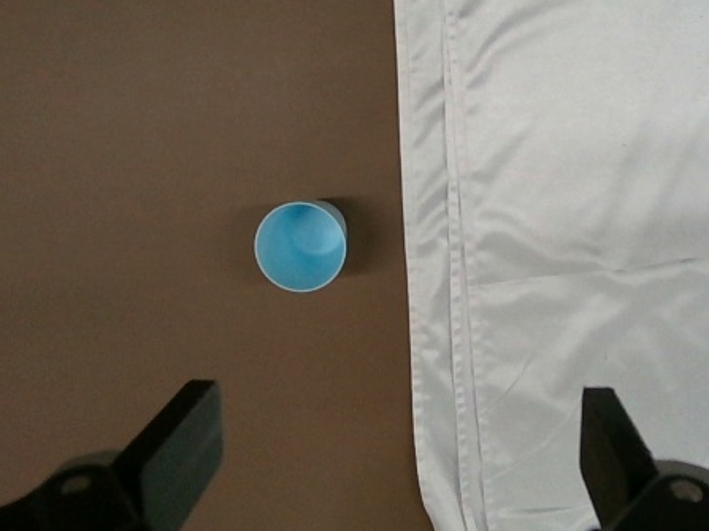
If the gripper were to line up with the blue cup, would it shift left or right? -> left
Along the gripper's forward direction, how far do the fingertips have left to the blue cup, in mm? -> about 422 mm
